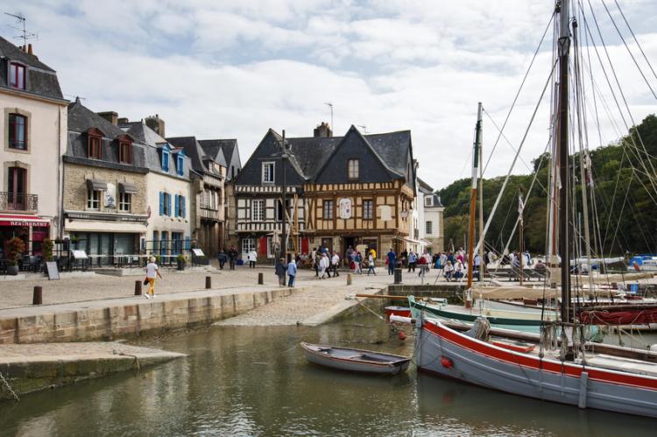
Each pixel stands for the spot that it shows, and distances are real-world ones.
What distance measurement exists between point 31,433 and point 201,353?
19.0 ft

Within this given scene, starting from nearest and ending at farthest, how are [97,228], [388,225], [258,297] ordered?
1. [258,297]
2. [97,228]
3. [388,225]

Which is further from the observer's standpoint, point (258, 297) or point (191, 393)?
point (258, 297)

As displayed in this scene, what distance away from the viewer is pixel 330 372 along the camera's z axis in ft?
43.3

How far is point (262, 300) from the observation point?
72.2ft

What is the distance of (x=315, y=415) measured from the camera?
10.3 m

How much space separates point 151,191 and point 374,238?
13938 millimetres

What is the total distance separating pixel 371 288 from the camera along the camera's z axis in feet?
83.1

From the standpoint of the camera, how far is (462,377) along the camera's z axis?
12.7 m

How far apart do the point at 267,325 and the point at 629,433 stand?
1138 centimetres

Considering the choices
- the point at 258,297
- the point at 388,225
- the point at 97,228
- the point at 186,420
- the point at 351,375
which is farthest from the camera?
the point at 388,225

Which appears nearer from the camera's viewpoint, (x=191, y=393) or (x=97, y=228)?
(x=191, y=393)

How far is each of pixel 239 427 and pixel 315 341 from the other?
7092mm

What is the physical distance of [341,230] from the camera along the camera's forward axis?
39.5m

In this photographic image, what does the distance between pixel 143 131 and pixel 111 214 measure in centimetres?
658

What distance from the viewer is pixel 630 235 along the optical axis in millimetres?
51531

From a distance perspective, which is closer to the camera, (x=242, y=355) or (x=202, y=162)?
(x=242, y=355)

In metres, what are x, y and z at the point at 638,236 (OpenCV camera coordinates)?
(24.89, 1.48, 50.16)

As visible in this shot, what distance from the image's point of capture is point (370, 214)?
39.3 meters

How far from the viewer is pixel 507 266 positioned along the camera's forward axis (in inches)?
1455

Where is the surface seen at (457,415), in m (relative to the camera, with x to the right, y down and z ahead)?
(2.21, 3.37, 10.68)

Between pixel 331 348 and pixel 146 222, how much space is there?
72.7ft

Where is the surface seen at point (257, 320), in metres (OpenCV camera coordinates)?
(-2.23, 3.21, 19.70)
